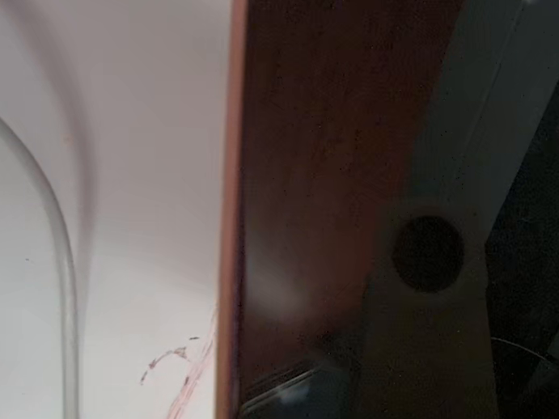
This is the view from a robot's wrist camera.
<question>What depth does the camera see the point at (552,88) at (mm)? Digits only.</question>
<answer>77</answer>
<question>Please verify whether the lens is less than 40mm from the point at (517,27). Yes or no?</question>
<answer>No.</answer>
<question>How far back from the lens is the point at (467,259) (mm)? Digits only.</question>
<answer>81</answer>
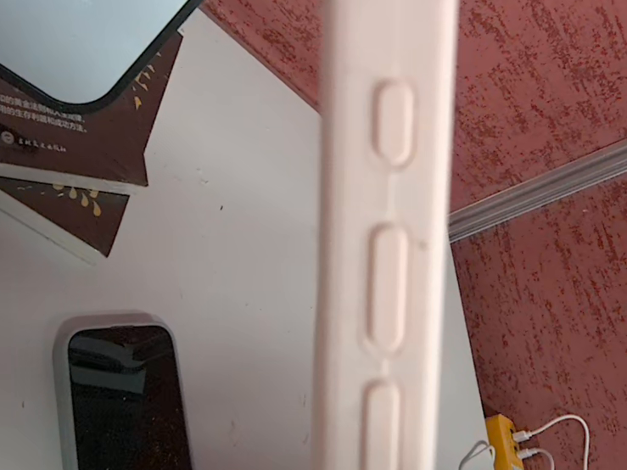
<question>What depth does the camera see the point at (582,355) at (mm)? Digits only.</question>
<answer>781</answer>
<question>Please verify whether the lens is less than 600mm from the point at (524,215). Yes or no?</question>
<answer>No.</answer>
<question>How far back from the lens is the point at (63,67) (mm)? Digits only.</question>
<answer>291</answer>
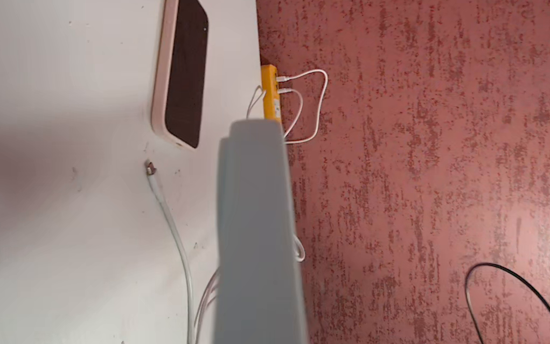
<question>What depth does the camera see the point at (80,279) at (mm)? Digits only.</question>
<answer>224</answer>
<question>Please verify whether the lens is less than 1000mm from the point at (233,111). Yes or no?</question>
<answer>Yes.</answer>
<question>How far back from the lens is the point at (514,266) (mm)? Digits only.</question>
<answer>709</answer>
